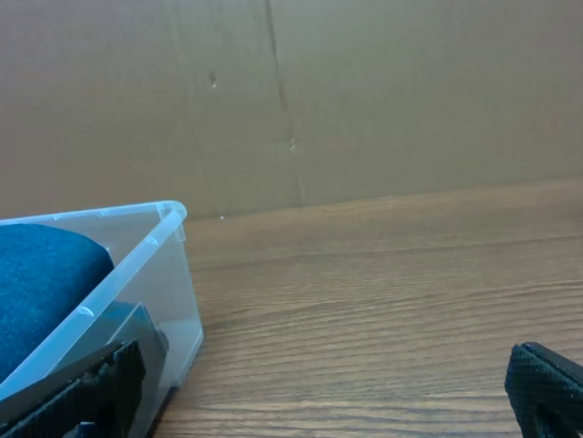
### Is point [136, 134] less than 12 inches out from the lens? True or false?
false

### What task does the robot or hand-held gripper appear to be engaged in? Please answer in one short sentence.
The gripper appears to be working near a container that holds a blue item, perhaps to place or remove something.

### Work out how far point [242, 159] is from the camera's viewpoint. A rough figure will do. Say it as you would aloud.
twenty-five inches

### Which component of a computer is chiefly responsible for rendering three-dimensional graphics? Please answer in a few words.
The graphics processing unit (GPU)

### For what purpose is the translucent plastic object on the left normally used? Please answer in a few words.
Storing or carrying items

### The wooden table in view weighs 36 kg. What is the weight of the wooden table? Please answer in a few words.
36 kg

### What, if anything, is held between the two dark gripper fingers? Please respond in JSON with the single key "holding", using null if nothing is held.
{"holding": null}

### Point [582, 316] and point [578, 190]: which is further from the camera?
point [578, 190]

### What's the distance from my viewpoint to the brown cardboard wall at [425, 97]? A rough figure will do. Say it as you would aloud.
twenty-two inches

